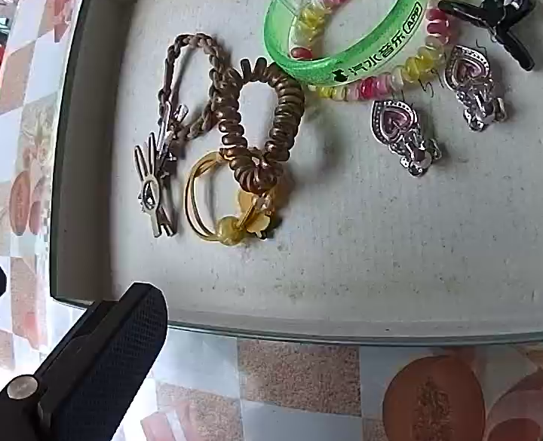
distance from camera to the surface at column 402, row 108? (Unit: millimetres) 166
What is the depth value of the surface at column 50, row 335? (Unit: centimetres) 31.9
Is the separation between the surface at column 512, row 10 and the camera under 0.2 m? Yes.
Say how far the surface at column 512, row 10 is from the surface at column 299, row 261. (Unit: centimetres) 13.0
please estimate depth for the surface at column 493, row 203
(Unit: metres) 0.150
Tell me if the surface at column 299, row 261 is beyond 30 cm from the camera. No.
